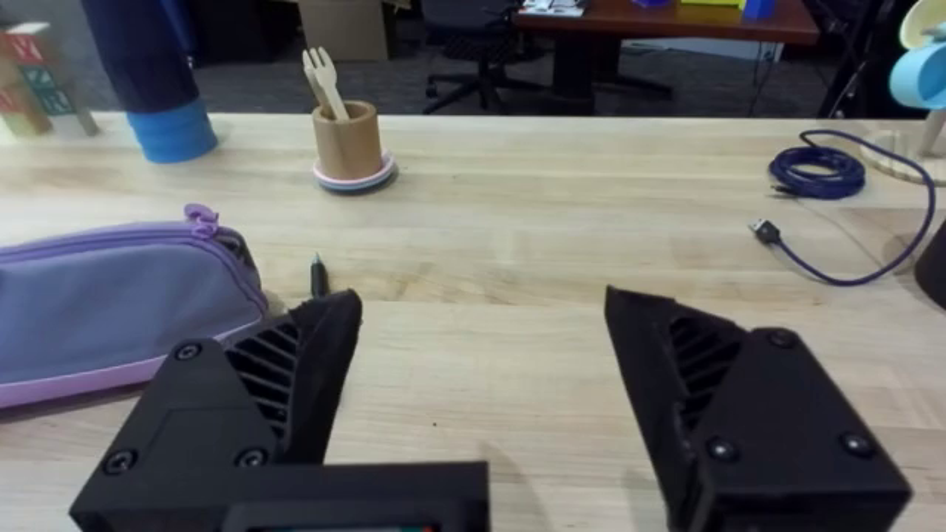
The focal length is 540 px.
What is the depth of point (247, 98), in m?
2.728
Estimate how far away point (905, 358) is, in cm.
35.4
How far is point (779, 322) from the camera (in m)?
0.381
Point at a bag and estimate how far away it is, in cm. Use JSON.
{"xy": [116, 290], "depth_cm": 31.0}
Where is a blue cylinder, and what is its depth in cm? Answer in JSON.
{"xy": [175, 135], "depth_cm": 55.4}
